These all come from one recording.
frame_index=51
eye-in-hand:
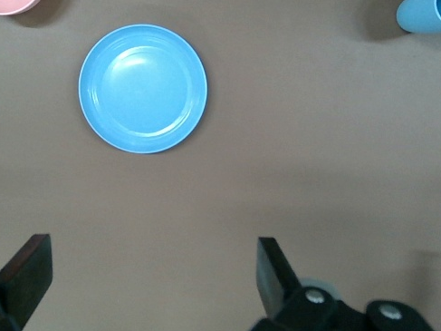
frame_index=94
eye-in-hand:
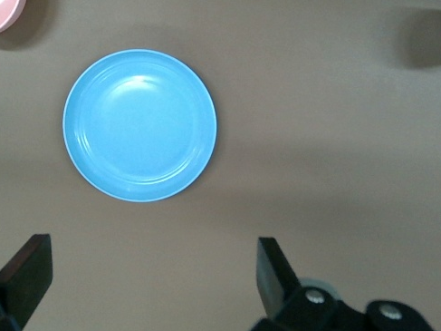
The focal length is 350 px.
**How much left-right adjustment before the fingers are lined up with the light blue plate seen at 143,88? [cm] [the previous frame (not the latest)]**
4 cm left, approximately.

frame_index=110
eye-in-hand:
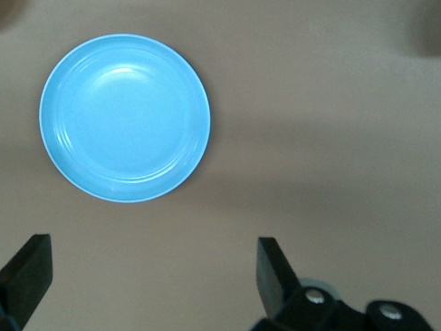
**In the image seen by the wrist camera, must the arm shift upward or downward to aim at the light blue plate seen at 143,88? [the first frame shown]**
Up.

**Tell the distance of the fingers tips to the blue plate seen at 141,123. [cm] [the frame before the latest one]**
Something like 31 cm.

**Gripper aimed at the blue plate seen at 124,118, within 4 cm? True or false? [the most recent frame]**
false

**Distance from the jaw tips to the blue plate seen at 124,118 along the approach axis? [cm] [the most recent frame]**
27 cm along the approach axis.

